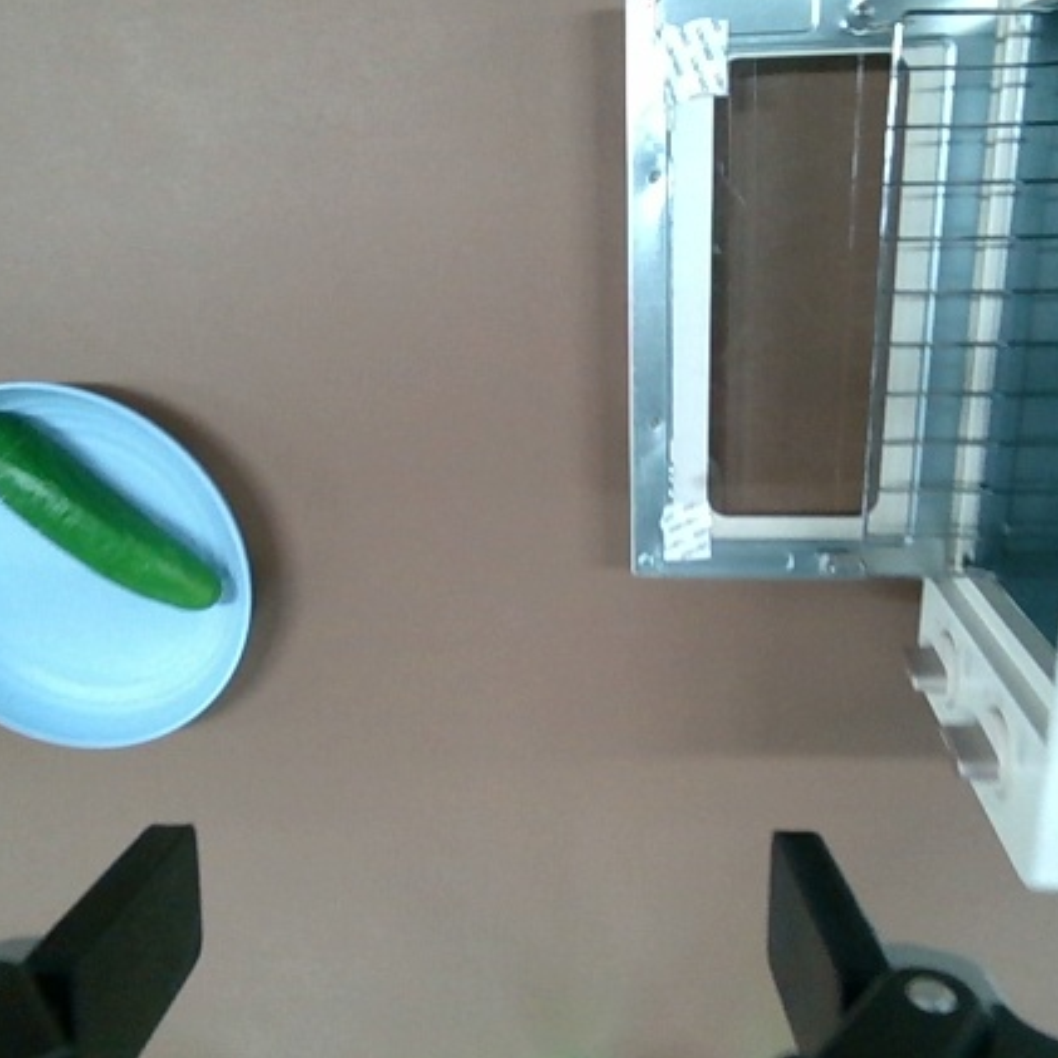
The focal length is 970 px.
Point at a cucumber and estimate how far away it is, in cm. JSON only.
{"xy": [8, 448], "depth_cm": 52.3}
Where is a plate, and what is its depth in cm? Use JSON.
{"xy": [81, 662], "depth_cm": 59.6}
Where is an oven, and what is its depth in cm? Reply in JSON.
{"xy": [996, 295], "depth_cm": 45.6}
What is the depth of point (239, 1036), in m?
0.696
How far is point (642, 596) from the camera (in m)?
0.566
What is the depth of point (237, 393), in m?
0.540
